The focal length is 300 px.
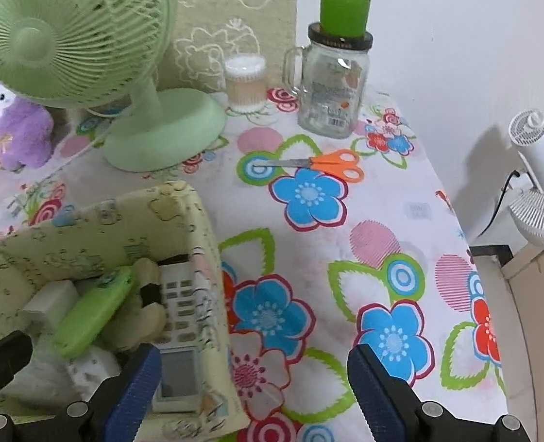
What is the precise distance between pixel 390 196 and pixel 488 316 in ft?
0.56

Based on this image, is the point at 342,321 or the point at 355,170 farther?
the point at 355,170

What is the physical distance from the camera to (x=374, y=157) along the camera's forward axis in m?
0.36

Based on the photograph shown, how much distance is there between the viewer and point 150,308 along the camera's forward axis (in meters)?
0.20

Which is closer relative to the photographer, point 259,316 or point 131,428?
point 131,428

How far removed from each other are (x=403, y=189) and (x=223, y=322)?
10.17 inches

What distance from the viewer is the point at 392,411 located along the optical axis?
0.07 metres

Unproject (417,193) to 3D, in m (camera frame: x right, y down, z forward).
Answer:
(0.172, -0.038, 0.326)

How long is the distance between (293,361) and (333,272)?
89 mm

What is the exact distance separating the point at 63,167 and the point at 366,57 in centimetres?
42.3

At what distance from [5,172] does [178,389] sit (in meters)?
0.50

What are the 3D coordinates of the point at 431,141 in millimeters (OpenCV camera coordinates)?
(343, -185, 571)

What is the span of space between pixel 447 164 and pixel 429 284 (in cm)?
50.0

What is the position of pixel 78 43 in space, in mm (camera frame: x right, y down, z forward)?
(-140, -144, 163)

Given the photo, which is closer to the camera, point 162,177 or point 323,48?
point 323,48

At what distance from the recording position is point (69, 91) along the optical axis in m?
0.21

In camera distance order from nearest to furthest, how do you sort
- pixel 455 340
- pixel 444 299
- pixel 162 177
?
pixel 455 340 < pixel 444 299 < pixel 162 177

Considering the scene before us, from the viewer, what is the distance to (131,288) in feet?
0.70

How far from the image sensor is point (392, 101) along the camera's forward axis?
0.44m

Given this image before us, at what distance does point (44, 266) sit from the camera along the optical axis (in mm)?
203

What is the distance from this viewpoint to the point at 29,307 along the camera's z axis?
0.625ft

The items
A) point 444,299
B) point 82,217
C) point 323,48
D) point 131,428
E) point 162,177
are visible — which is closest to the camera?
point 131,428

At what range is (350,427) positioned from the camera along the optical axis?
0.612ft
